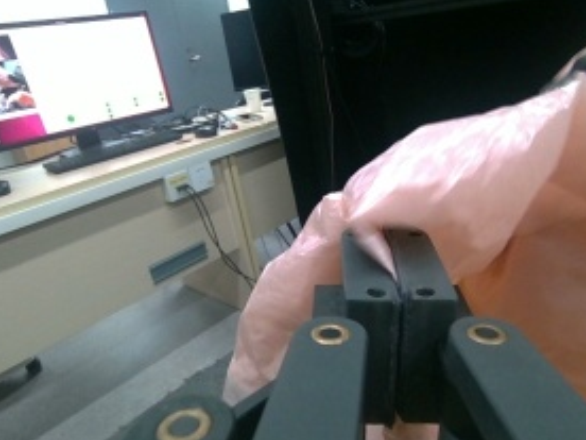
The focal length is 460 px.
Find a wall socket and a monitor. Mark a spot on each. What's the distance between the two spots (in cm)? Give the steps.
Wall socket: at (196, 177), depth ≈ 148.7 cm
Monitor: at (62, 77), depth ≈ 147.2 cm
Offset across the image ≈ 53.7 cm
Depth offset = 148.7 - 147.2 = 1.5 cm
Distance = √(offset across the image² + depth offset²) = √(53.7² + 1.5²) = 53.7 cm
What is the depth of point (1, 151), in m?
1.399
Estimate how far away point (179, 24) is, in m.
4.851
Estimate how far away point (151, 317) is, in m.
1.942
